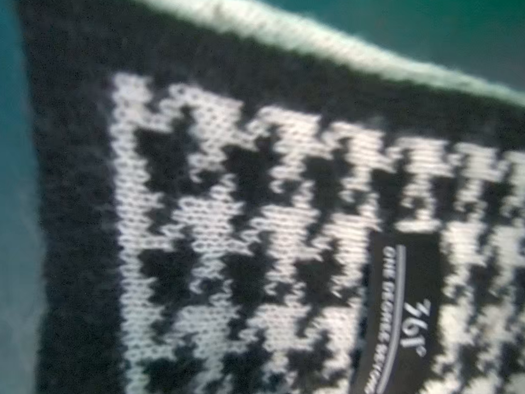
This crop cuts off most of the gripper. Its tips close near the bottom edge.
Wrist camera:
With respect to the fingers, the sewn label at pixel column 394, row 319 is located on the right.
